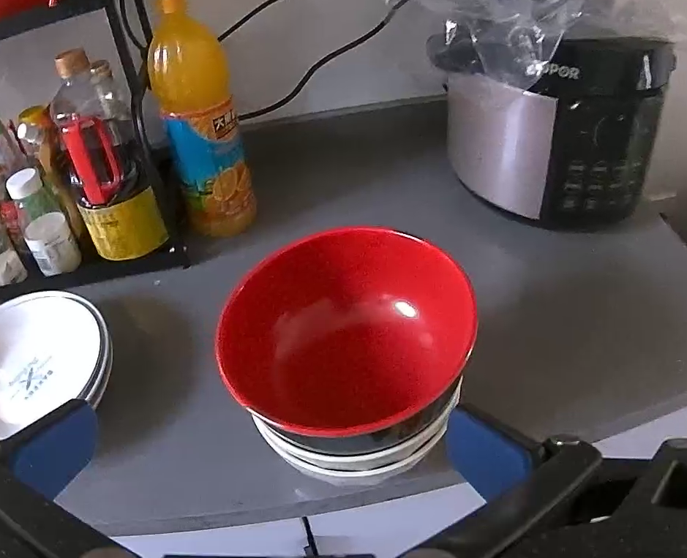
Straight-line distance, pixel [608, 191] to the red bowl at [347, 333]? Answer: ~33.8cm
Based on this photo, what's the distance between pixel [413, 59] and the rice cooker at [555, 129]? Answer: ~29.5cm
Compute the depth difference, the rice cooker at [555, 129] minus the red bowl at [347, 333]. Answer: ~8.4cm
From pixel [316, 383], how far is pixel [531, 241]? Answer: ~33.7cm
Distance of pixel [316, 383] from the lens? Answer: ~39.2cm
